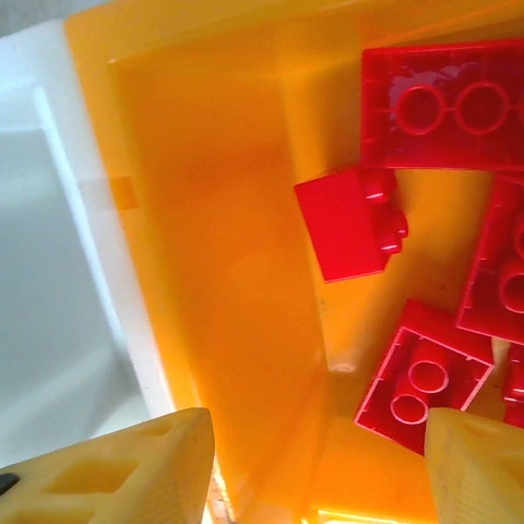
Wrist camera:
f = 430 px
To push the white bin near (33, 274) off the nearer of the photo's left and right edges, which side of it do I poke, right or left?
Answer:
right
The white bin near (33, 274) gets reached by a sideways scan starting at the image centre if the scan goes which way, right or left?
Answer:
left
